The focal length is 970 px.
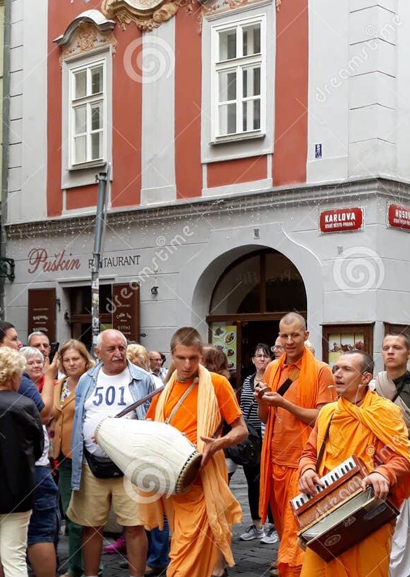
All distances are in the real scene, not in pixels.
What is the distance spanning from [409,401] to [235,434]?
4.78 feet

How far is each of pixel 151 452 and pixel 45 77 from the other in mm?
16050

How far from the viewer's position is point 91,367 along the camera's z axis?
7.34 metres

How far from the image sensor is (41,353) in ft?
24.2

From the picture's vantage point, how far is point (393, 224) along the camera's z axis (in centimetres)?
1476

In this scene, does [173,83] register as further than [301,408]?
Yes

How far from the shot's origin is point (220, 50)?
56.6 ft

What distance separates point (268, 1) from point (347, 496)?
518 inches

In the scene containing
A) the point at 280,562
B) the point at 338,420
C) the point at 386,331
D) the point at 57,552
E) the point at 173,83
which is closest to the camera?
the point at 338,420

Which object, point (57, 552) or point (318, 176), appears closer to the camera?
point (57, 552)

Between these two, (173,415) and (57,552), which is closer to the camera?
(173,415)

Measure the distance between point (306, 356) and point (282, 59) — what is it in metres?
10.3

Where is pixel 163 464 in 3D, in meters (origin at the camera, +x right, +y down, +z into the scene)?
(-0.23, 0.98, 5.34)

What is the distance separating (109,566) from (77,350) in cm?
195

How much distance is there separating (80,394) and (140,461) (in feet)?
5.24

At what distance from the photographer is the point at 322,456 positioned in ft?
16.3

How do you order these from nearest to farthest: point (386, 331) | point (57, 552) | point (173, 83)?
point (57, 552)
point (386, 331)
point (173, 83)

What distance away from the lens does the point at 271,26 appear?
646 inches

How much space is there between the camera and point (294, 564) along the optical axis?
6.12 m

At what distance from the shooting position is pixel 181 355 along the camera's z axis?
18.5ft

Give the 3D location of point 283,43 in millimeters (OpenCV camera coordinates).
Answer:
(1285, -3945, 16196)

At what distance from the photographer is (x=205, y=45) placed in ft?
57.1

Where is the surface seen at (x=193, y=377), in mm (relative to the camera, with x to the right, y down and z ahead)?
(-68, 534, 5823)
